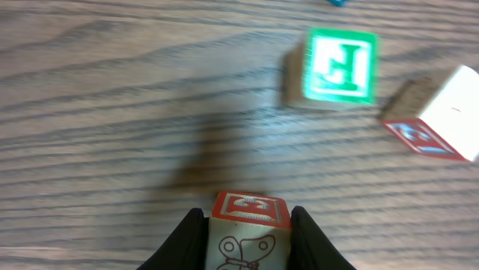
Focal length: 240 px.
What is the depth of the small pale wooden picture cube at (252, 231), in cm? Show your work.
True span ≈ 2.7 cm
Opposite edges: (209, 230), (289, 233)
Span in pixels = √((289 − 209)² + (233 − 230)²) = 80 px
Depth = focal length × true span ÷ span in pixels = 240 × 2.7 ÷ 80 = 8.1 cm
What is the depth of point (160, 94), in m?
0.13
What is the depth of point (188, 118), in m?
0.13
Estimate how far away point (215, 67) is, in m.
0.13
